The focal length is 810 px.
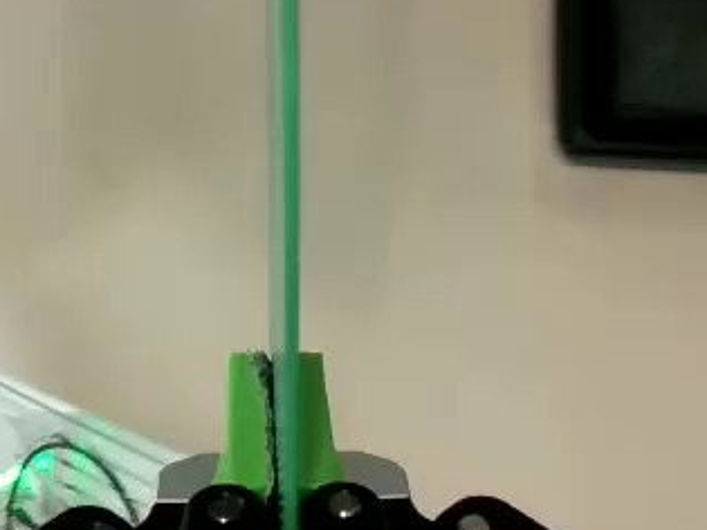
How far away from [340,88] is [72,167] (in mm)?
223

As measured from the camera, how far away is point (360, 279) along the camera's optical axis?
38.6 cm

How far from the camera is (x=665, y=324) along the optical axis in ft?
0.995

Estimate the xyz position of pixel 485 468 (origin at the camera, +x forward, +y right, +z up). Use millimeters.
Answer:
(364, 62, -94)

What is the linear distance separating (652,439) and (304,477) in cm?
24.2

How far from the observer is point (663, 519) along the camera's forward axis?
0.316m

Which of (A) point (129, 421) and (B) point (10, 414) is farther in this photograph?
(B) point (10, 414)

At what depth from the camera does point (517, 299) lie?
34.0 cm

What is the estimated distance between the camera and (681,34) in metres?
0.268

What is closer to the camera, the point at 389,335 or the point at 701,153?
the point at 701,153

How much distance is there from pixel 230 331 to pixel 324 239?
0.291ft

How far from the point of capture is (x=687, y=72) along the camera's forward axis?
269mm

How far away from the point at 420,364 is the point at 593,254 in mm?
100

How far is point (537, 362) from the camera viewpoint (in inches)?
13.38

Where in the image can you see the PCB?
(286, 10)

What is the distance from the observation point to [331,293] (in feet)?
1.306

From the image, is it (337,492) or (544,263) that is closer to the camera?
(337,492)

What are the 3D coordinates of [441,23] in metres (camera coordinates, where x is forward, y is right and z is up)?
(0.335, 0.039, 0.102)
